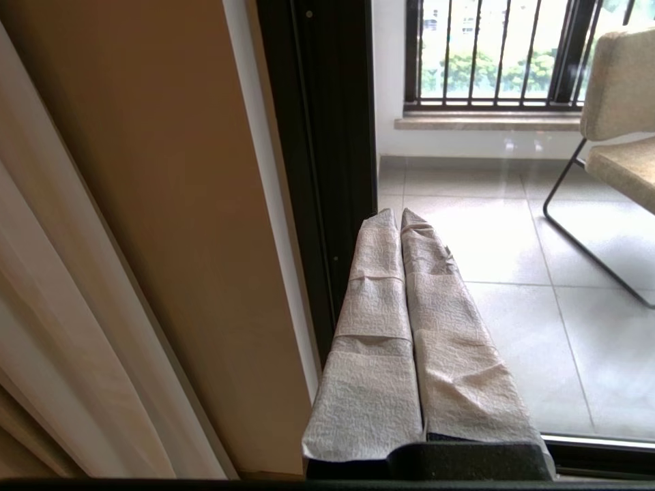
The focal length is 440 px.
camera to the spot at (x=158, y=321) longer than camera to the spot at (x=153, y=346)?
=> Yes.
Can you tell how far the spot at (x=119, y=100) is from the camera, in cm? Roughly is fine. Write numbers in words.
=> Fifty-one centimetres.
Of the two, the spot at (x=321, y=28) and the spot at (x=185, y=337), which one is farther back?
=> The spot at (x=185, y=337).
